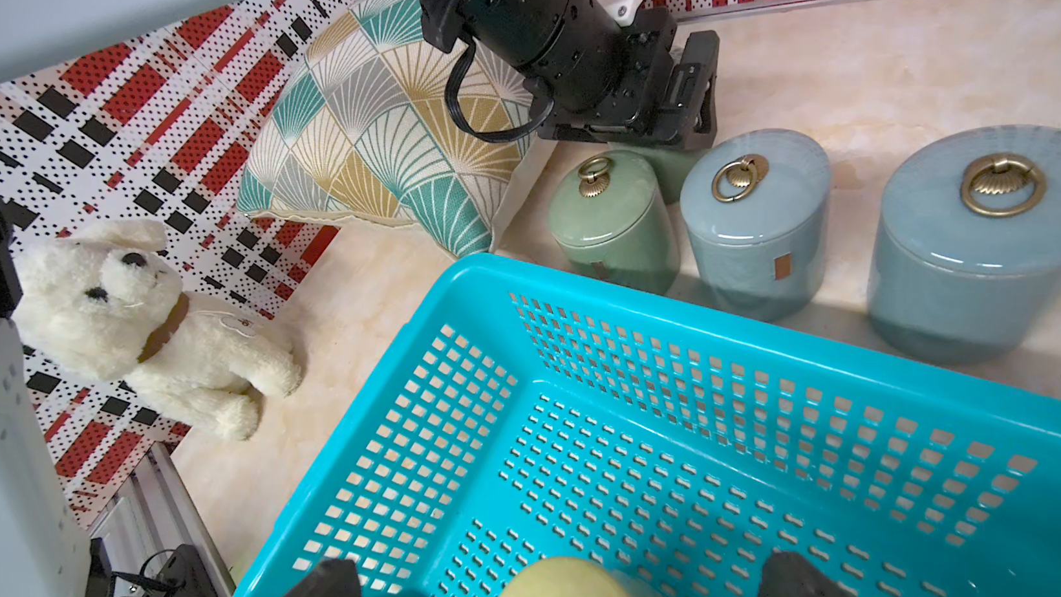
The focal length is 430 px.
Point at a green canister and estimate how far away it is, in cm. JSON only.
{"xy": [609, 222], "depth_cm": 28.7}
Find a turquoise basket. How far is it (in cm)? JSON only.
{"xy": [669, 440], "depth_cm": 28.9}
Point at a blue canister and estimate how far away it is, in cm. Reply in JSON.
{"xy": [1005, 202], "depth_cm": 18.2}
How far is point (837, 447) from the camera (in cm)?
19.8
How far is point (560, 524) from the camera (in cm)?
29.5
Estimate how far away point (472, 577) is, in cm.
30.9
